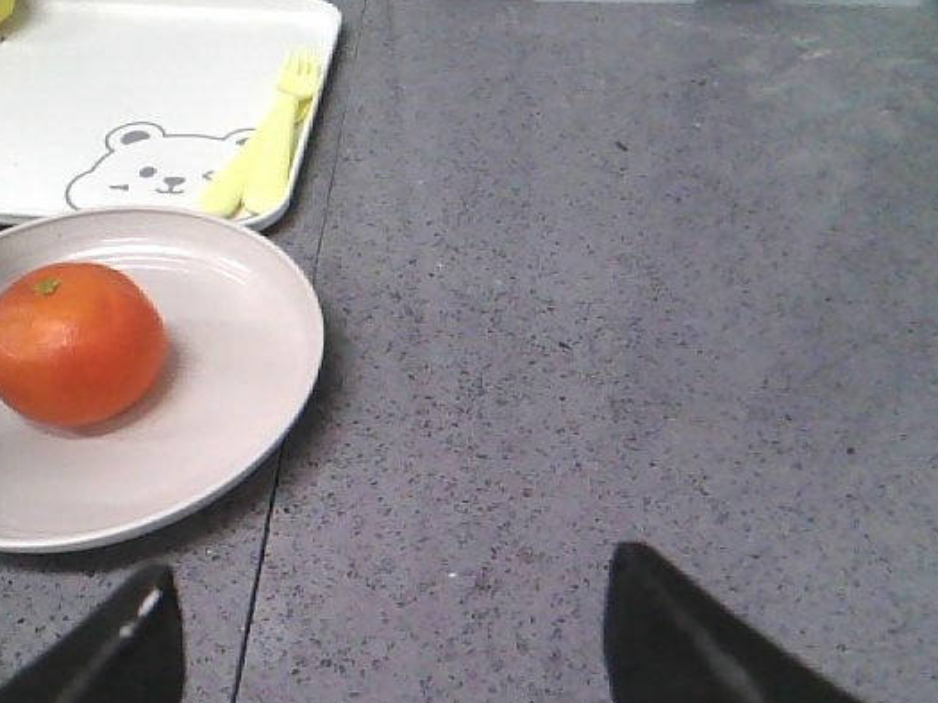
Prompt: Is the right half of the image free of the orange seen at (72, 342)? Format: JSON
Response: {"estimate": "yes"}

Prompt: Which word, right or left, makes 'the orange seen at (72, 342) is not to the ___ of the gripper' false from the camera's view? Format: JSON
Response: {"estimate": "left"}

